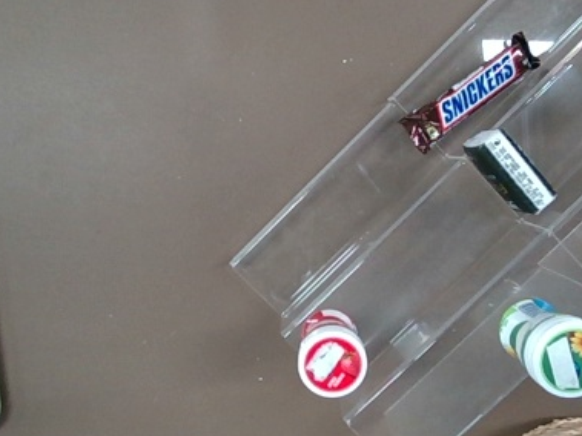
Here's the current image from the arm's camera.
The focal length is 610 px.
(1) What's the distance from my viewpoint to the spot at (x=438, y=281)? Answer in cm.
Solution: 61.8
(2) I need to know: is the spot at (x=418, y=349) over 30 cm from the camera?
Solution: yes
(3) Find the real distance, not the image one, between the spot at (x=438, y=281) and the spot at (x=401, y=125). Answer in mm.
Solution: 164
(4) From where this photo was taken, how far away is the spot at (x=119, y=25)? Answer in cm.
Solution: 61.9
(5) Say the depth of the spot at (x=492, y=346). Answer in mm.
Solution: 549
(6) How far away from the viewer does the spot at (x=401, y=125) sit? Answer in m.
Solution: 0.594
